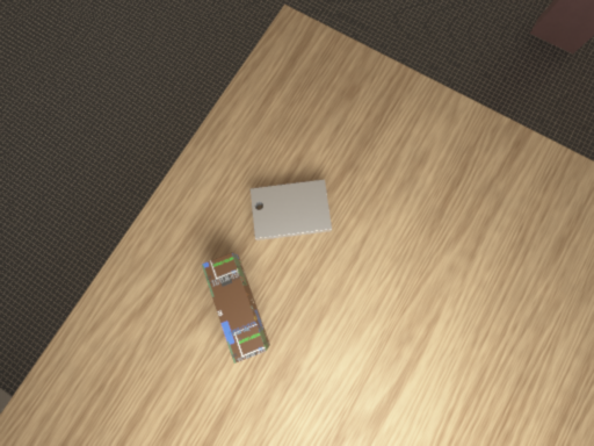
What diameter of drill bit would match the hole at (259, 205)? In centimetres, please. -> approx. 2.0 centimeters
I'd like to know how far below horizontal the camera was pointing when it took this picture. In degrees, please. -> approx. 79 deg
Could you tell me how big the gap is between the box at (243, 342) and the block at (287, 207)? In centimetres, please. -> approx. 5.3 centimeters
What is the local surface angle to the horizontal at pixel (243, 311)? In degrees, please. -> approx. 0 deg
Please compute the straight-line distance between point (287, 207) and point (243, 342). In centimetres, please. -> approx. 29.6 centimeters
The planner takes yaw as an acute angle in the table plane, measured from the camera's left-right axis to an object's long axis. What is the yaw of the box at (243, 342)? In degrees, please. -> approx. 69 deg
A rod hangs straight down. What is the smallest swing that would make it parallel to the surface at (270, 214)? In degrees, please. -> approx. 90 deg
